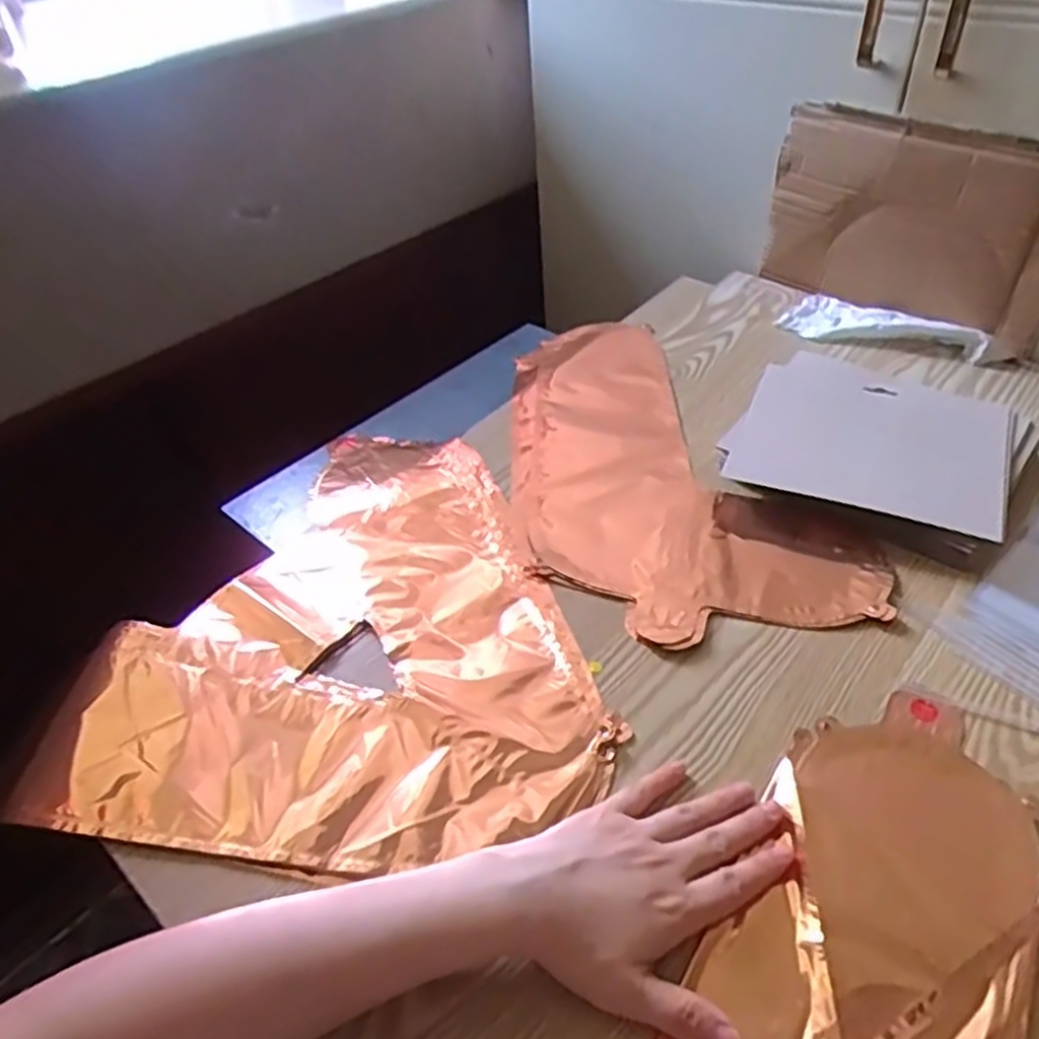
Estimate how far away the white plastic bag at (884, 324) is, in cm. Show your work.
Edges: (782, 312), (984, 355)
Physical span ≈ 20.0 cm
Span in pixels = √((984 - 782)² + (355 - 312)²) = 207 px
Focal length ≈ 770 px
Distance from the camera = focal length × physical span / span in pixels = 770 × 20.0 / 207 = 74.4 cm
